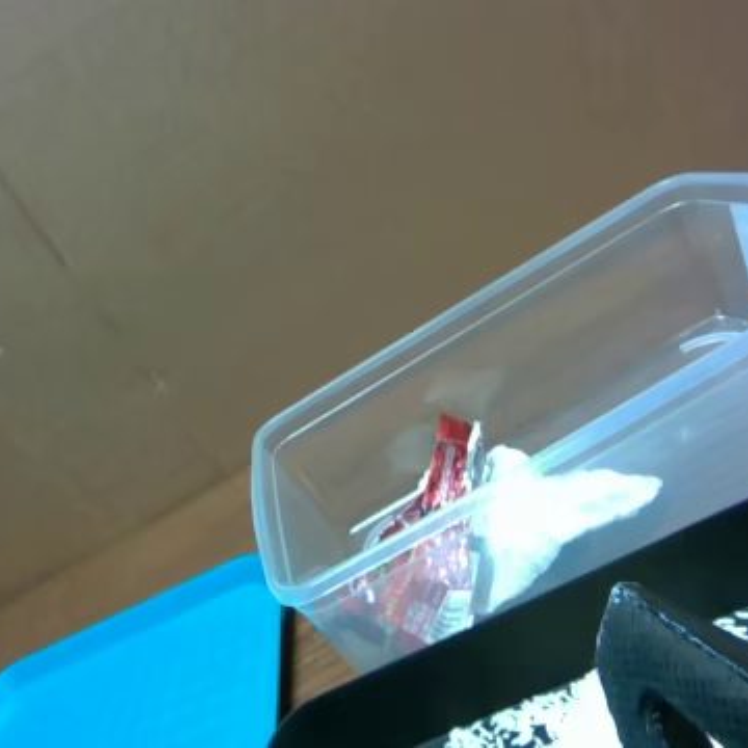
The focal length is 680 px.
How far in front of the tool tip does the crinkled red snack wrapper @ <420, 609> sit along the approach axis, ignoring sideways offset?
0.148 m

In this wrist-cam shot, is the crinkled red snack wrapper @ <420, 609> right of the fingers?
yep

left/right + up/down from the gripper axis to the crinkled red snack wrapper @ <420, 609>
right 0.062 m, down 0.141 m

